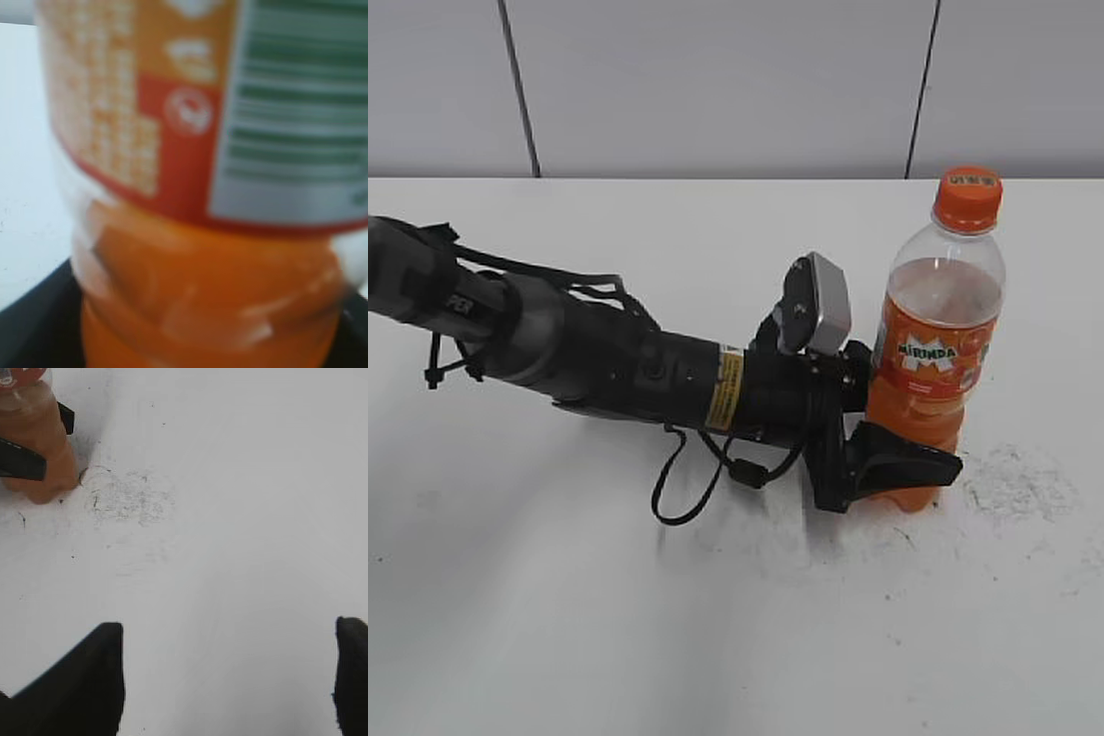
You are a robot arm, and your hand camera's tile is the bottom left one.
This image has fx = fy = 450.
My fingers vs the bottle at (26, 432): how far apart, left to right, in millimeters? Left: 138 mm
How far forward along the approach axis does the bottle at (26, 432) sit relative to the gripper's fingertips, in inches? 9.1 in
